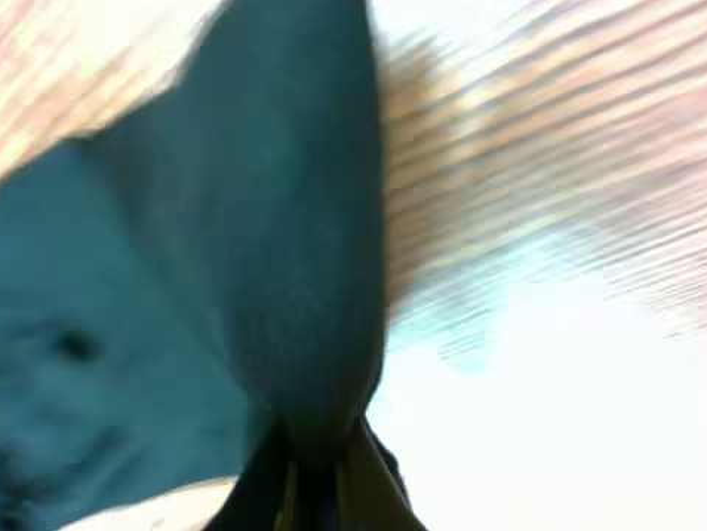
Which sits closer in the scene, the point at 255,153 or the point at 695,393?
the point at 255,153

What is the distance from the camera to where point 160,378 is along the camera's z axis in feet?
0.852

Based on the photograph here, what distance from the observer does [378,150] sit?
198 mm

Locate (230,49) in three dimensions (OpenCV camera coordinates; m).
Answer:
(-0.049, -0.085, 0.186)

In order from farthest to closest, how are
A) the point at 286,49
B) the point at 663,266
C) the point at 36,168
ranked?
the point at 36,168 → the point at 663,266 → the point at 286,49

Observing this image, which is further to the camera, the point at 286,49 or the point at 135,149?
the point at 135,149

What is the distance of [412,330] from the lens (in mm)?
230

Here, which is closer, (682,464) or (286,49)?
(286,49)

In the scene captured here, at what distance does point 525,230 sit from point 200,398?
0.187 metres

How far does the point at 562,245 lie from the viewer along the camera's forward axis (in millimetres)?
204

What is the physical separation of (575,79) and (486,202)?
5.4 centimetres

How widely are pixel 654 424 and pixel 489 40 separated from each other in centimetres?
18.5

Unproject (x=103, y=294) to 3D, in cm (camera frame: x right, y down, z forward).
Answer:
(-13.3, 1.5, 24.4)

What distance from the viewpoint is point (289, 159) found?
0.629ft

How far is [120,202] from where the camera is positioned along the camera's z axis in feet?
0.727

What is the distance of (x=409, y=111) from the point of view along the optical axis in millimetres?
192

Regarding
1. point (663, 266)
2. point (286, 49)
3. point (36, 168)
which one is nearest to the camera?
point (286, 49)

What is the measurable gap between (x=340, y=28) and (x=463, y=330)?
13.9 centimetres

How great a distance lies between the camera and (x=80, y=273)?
0.241m

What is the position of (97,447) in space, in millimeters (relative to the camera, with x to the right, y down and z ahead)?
(-162, 114, 289)

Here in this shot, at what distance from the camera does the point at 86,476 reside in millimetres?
299

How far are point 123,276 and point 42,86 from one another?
9.7 centimetres

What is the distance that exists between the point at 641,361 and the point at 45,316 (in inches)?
11.80
